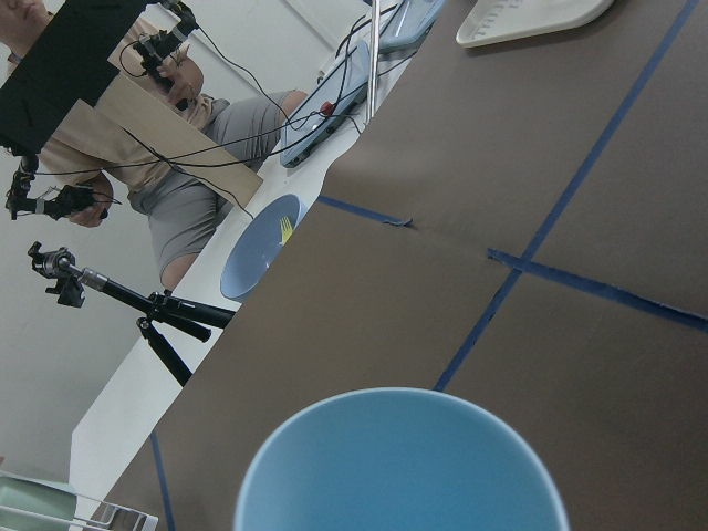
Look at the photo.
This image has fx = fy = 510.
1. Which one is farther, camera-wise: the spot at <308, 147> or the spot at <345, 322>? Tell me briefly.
Looks like the spot at <308, 147>.
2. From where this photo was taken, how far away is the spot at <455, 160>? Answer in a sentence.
That's 52.1 cm.
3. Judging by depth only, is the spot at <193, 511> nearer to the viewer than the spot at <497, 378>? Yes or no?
no
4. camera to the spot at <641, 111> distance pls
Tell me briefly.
About 37.9 cm from the camera.
